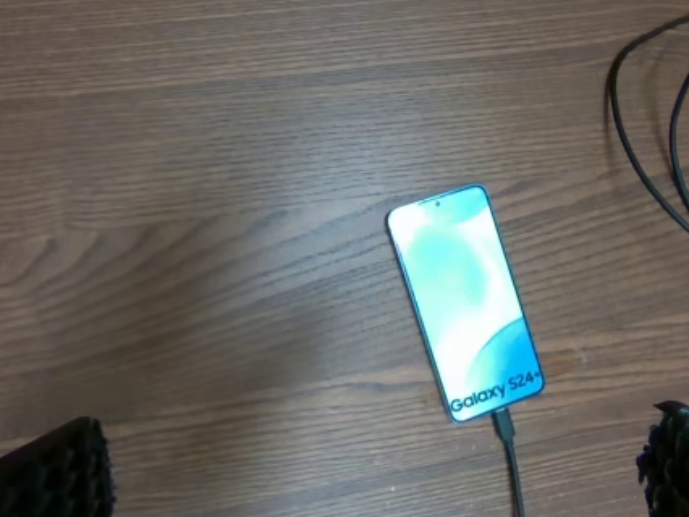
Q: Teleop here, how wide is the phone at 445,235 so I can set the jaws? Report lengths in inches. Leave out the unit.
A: 2.9
